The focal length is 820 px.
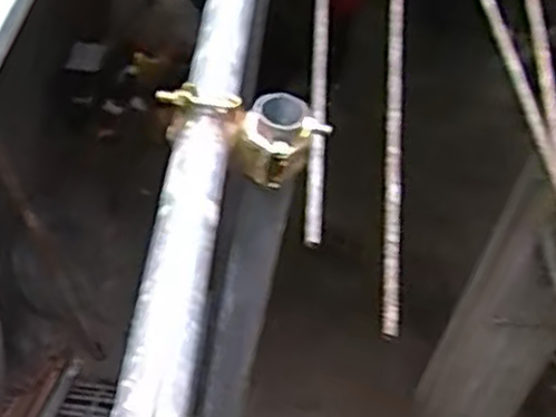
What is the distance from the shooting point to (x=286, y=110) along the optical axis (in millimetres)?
737

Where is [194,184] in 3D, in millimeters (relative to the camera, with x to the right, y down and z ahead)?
(-71, -20, 696)

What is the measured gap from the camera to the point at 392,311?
4.351 feet

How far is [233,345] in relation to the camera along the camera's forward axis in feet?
3.27

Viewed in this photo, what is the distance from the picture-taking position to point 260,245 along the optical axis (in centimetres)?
89.4

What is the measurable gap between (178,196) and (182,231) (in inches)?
1.50

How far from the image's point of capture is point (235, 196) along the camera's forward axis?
2.842 ft

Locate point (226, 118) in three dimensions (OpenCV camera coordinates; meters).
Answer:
(-0.048, -0.082, 0.759)

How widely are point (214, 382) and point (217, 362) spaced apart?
0.159 feet

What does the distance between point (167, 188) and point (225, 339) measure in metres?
0.35

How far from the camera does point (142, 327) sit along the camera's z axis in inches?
22.85

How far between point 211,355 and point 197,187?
37.2 cm

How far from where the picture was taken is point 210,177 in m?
0.70

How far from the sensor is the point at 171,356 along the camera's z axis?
558 mm

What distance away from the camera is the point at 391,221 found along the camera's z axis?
1.44 meters

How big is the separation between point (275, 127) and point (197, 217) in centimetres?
12.1

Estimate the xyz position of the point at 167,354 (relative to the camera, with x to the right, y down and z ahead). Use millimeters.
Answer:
(-76, 100, 560)

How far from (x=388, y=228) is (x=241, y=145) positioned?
70.9 cm
